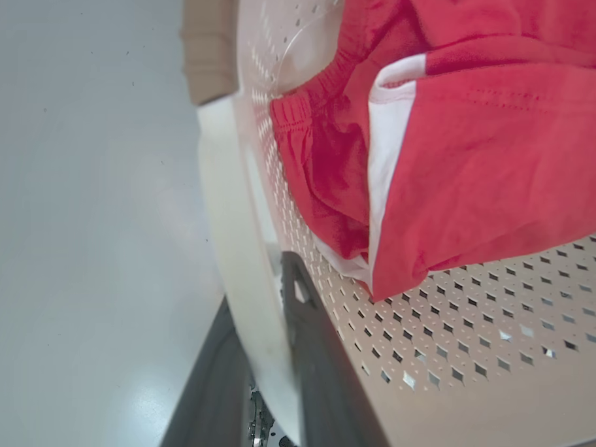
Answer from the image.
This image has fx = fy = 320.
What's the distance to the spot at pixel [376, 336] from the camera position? About 6.6 inches
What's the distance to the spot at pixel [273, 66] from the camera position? About 5.5 inches
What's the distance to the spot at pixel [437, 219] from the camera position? About 5.4 inches
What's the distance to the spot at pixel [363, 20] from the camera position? About 5.0 inches
